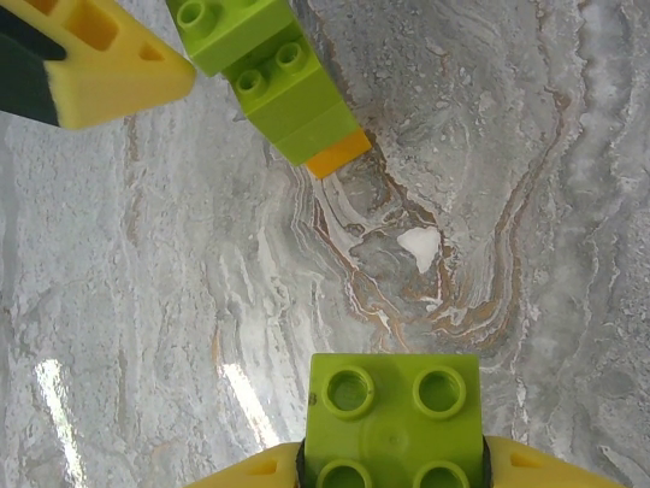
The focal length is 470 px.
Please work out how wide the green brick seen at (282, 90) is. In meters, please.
About 0.03m
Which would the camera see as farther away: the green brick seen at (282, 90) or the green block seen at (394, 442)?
The green brick
